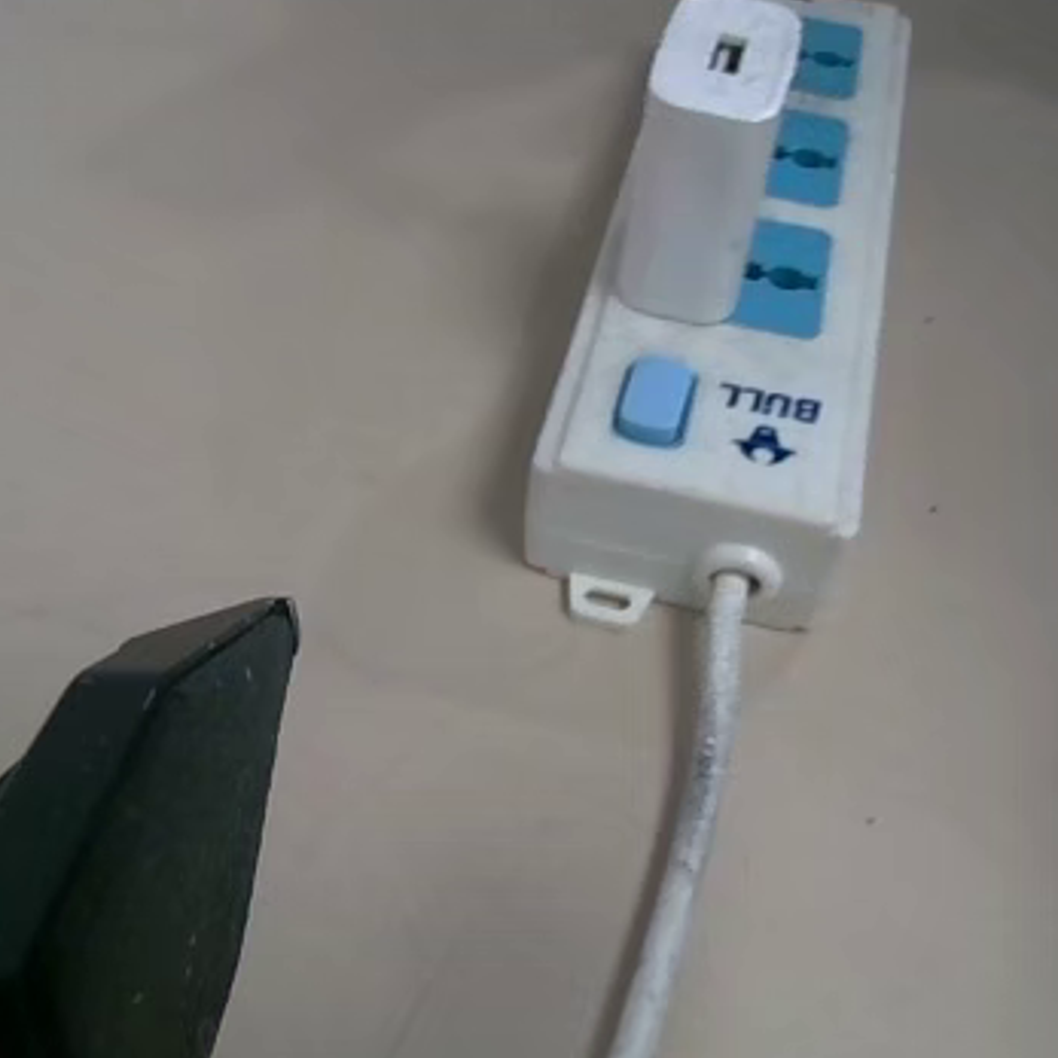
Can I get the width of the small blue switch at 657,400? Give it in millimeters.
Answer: Approximately 13 mm.
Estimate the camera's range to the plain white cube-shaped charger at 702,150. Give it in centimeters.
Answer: Approximately 19.6 cm.
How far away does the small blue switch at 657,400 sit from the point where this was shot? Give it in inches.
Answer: Approximately 8.2 in.
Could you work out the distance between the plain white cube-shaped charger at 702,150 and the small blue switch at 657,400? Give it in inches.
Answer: Approximately 1.6 in.
